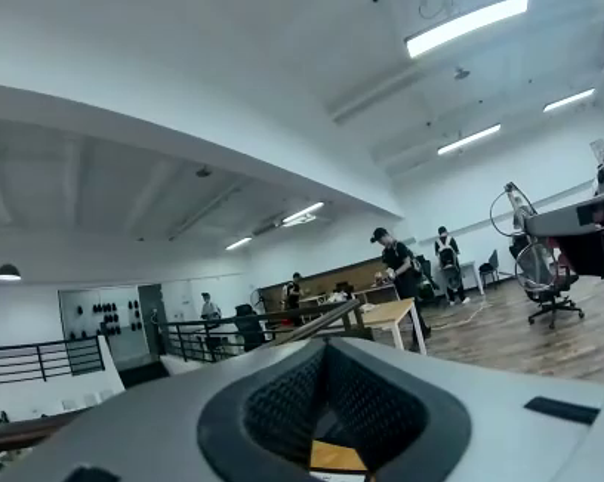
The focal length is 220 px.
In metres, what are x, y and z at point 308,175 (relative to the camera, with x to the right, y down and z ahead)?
(0.056, -0.584, 1.921)

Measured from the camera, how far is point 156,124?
916mm

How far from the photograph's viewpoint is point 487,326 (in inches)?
88.30

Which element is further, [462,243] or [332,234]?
[332,234]

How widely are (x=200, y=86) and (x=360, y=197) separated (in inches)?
86.47

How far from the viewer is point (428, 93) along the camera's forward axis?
2522mm

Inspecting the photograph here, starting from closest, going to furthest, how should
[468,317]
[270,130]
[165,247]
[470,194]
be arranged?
[270,130]
[468,317]
[470,194]
[165,247]

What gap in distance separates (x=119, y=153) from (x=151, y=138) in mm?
2375

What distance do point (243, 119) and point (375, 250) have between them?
4084mm

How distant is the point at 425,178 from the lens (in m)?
4.240

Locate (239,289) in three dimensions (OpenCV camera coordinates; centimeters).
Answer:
(-169.7, 129.9, 586.7)

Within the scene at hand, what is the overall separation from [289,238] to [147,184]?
11.777ft

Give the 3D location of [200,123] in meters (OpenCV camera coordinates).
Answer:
(-0.587, -0.668, 1.132)

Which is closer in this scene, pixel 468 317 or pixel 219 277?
pixel 468 317

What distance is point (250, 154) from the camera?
4.606ft

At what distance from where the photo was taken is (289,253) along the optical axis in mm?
5942

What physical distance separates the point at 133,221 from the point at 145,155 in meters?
2.308

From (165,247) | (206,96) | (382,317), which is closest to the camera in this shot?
(206,96)

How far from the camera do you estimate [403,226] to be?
14.839 feet

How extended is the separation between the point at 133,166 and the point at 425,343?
4774mm

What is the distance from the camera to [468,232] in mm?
3828

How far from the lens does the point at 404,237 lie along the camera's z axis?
451.4 centimetres

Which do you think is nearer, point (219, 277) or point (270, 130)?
point (270, 130)
